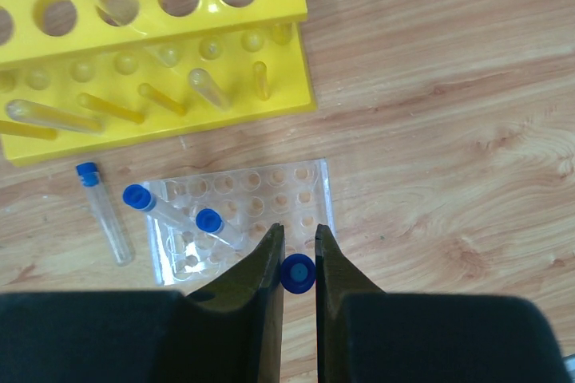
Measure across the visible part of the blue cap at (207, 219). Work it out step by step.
Real size ≈ 1.5 cm
Edge pixels: (197, 214), (221, 227)
Size in pixels = √((221 − 197)² + (227 − 214)²) = 27 px
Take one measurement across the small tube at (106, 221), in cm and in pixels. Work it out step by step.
Real size ≈ 8.3 cm
Edge pixels: (83, 163), (124, 264)
Size in pixels = √((124 − 83)² + (264 − 163)²) = 109 px
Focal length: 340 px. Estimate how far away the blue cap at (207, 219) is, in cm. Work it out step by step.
Distance = focal length × real size ÷ size in pixels = 340 × 1.5 ÷ 27 = 18.9 cm
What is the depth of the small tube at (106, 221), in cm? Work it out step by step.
Distance = focal length × real size ÷ size in pixels = 340 × 8.3 ÷ 109 = 25.9 cm
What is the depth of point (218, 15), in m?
0.182
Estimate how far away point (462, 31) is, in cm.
28.5
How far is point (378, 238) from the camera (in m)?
0.287
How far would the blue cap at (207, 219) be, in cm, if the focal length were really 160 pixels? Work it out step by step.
Distance = focal length × real size ÷ size in pixels = 160 × 1.5 ÷ 27 = 8.9 cm
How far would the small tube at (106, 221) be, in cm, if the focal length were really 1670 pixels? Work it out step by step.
Distance = focal length × real size ÷ size in pixels = 1670 × 8.3 ÷ 109 = 127.2 cm
